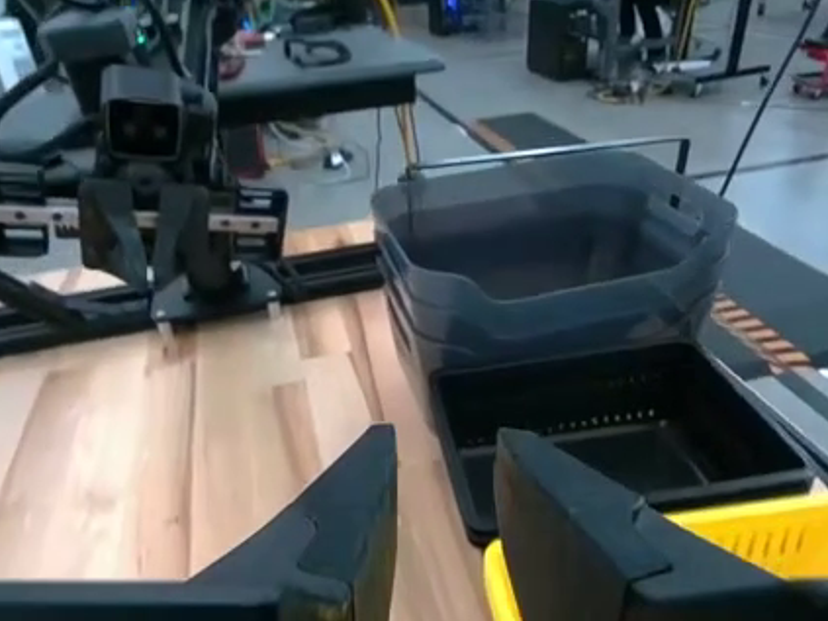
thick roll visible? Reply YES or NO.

NO

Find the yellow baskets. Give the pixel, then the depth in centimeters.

(770, 541), 26.1 centimeters

